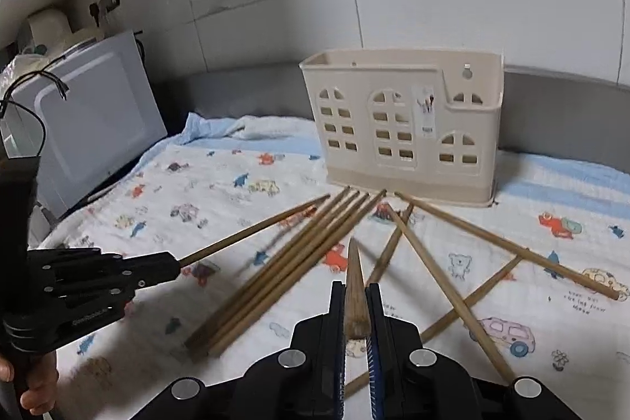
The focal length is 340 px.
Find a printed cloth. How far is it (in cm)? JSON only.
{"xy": [600, 330], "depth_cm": 19.3}
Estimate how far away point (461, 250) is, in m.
0.29
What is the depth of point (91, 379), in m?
0.21
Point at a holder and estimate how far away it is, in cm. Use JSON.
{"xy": [404, 124], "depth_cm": 30.5}
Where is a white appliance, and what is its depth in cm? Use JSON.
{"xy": [86, 119], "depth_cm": 45.6}
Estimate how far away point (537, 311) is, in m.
0.22
